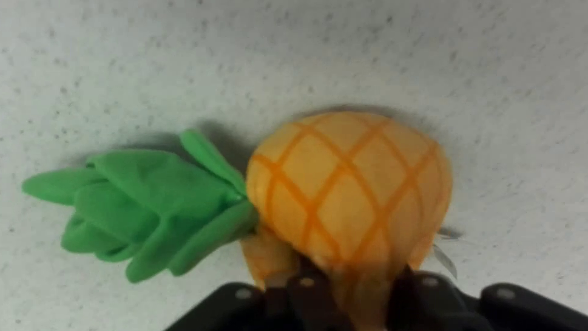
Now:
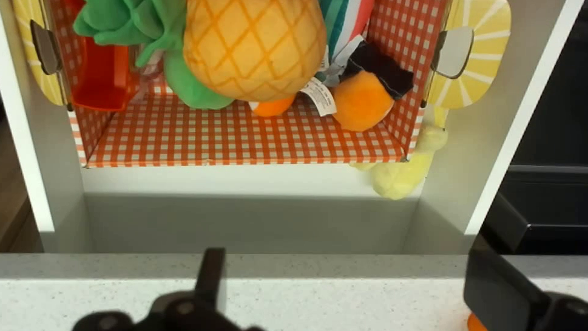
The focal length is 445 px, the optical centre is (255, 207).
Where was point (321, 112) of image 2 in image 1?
out of view
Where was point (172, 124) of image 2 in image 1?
out of view
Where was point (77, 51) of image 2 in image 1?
out of view
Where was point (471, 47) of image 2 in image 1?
out of view
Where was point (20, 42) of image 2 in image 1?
out of view
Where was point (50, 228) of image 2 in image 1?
out of view
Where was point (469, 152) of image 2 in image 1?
out of view
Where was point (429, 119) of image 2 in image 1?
out of view
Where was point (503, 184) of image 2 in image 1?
out of view
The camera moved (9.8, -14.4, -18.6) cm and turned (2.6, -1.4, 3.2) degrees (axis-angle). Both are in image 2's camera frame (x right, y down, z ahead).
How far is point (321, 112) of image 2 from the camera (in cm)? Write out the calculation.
Same point in image 1: out of view, so can't triangulate
Depth ~ 36.9 cm
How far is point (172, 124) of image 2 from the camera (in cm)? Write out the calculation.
Same point in image 1: out of view, so can't triangulate
Depth ~ 37.0 cm
